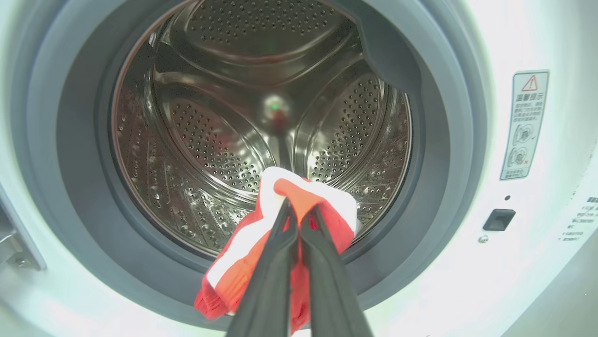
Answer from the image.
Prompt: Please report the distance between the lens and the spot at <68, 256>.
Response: Approximately 0.166 meters

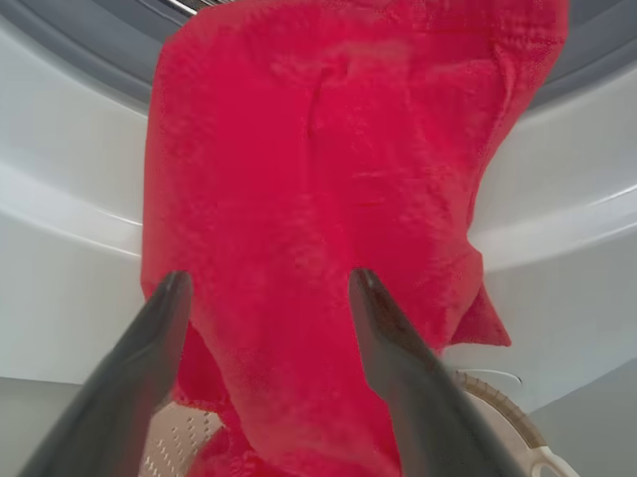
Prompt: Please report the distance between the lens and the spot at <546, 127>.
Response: Approximately 0.177 meters

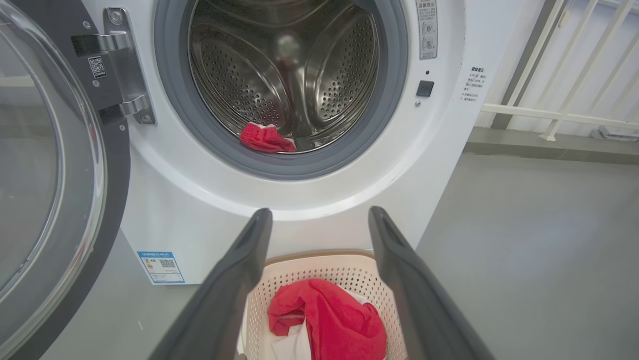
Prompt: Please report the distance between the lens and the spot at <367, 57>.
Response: Approximately 0.360 meters

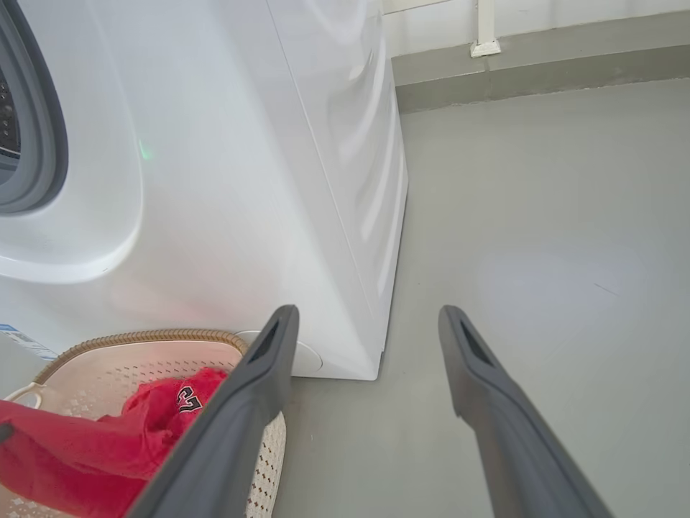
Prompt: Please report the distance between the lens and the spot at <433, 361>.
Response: Approximately 0.409 meters

